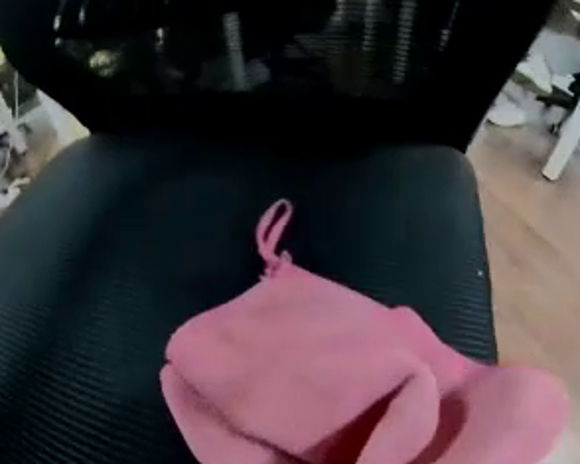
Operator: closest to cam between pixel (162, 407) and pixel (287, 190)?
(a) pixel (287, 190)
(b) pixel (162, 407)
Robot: (b)
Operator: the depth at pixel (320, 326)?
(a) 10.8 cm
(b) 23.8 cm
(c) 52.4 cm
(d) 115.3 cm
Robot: (a)
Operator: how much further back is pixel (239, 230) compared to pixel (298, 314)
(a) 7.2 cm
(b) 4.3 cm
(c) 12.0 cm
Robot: (a)
